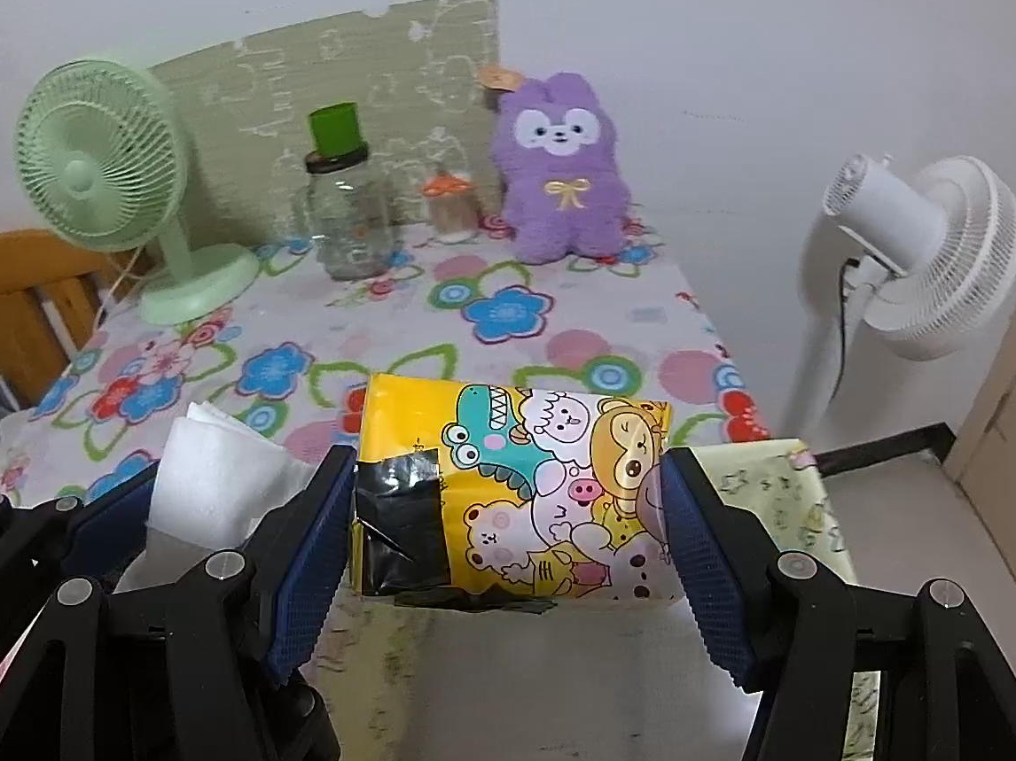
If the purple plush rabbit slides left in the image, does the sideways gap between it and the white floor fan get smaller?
no

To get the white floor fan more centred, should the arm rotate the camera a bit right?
yes

